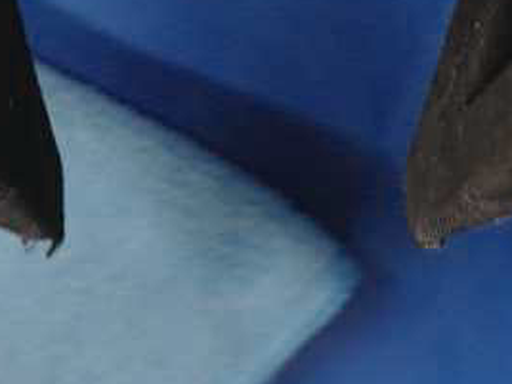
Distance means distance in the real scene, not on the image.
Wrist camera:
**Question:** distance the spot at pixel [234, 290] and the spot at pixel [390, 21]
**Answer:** 53 mm

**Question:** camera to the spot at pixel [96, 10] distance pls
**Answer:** 199 mm

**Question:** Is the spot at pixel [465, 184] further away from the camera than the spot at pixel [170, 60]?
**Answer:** no

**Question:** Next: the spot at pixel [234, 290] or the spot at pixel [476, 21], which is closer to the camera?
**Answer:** the spot at pixel [476, 21]

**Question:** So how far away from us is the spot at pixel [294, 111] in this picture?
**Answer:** 205 mm

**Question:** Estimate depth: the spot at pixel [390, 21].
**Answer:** 200 mm

